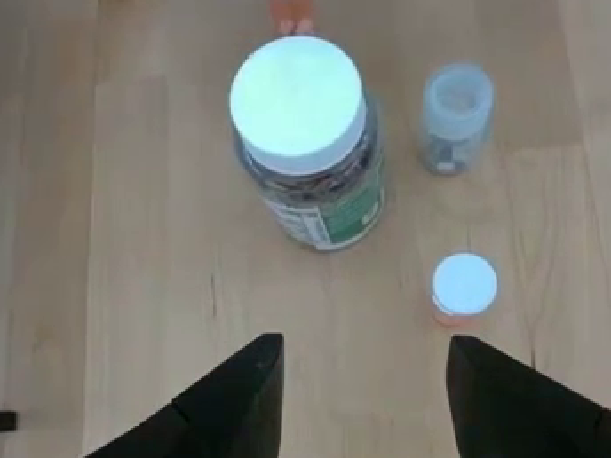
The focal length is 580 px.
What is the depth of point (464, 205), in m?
0.312
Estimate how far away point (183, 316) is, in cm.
31.6
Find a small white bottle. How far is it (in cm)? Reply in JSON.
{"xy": [460, 87], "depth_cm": 26.4}
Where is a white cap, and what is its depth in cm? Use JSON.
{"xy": [299, 110], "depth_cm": 21.0}
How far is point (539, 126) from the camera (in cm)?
31.7
